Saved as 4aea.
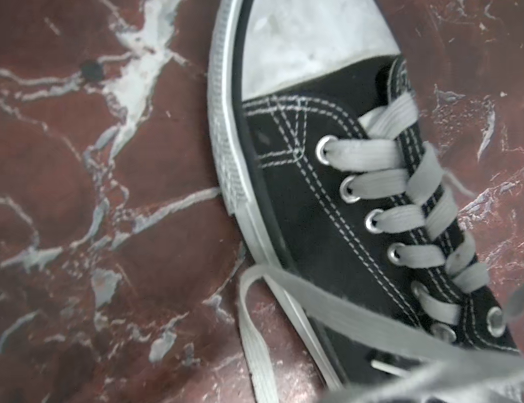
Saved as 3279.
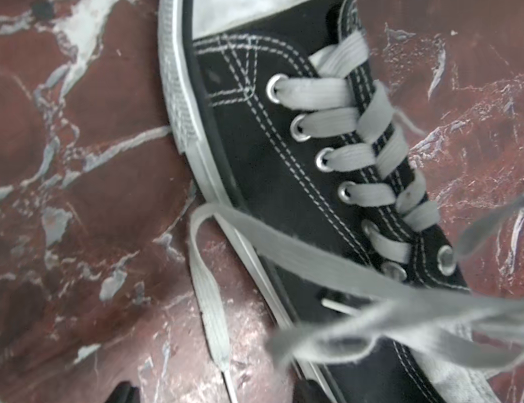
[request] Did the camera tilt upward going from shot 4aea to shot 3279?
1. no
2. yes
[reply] 1
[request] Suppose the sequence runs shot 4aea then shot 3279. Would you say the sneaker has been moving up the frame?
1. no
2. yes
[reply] 2
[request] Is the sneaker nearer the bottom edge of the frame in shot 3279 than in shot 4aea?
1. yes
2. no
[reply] 2
